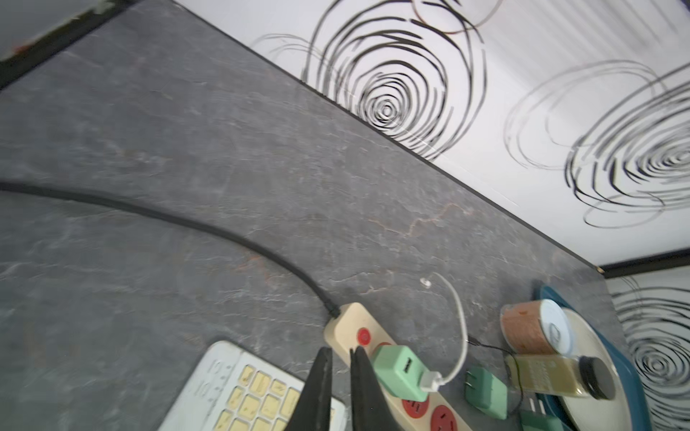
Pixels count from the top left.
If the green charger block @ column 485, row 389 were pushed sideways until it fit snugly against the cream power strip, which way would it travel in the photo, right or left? left
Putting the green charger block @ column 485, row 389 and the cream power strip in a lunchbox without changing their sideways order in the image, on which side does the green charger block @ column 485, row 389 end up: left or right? right
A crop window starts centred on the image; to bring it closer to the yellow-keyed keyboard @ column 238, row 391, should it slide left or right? left
